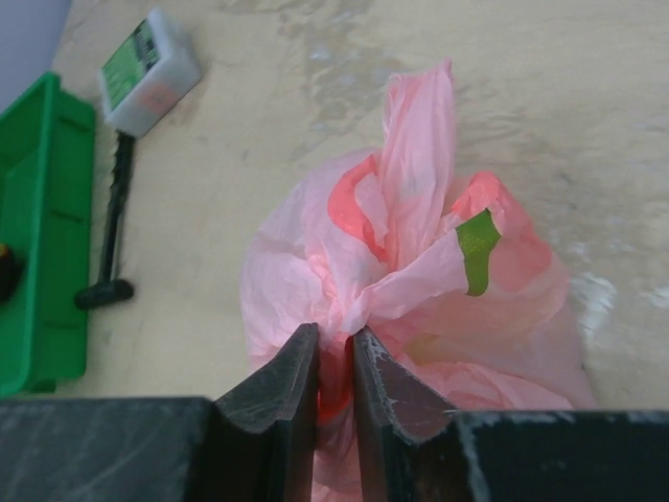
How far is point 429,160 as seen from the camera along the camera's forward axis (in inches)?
6.75

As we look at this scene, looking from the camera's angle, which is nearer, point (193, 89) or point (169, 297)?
point (169, 297)

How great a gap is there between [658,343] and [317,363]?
0.186 meters

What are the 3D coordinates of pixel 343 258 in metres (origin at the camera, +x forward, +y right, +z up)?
(0.155, 0.003, -0.003)

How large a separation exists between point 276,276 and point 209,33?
0.413m

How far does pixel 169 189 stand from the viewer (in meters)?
0.459

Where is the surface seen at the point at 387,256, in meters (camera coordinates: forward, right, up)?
(0.160, 0.019, -0.002)

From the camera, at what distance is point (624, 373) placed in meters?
0.219

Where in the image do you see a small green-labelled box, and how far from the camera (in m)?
(147, 68), 0.453 m

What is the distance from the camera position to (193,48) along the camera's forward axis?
496mm

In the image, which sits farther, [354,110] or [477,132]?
[354,110]

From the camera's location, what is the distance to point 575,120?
261 mm

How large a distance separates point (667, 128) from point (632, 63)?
0.045m

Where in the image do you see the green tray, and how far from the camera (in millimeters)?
(48, 241), 467 millimeters

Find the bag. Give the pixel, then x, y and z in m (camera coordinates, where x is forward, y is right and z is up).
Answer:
[414, 293], at (0.144, 0.025, -0.013)

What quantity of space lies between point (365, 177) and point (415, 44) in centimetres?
20.9

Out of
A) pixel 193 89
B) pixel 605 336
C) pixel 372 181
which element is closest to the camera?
pixel 372 181

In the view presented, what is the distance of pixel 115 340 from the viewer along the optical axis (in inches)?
17.73

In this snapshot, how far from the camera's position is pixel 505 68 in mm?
292

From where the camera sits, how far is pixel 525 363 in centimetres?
20.6
